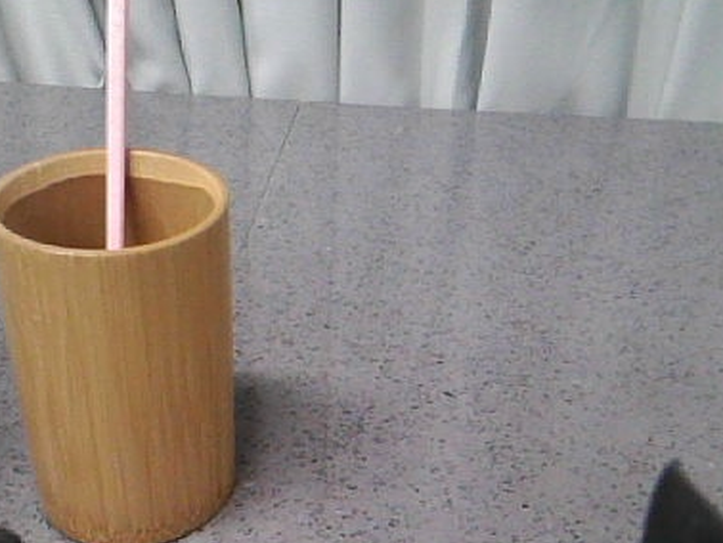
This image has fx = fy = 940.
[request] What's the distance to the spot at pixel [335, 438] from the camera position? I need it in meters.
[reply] 0.413 meters
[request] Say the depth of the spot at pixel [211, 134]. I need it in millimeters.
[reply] 694 millimeters
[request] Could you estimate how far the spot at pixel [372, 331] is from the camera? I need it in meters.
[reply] 0.485 meters
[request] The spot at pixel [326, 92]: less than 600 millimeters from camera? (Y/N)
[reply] N
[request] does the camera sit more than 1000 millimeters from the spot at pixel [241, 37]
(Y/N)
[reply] N
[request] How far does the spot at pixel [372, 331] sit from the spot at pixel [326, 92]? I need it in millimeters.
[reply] 321 millimeters
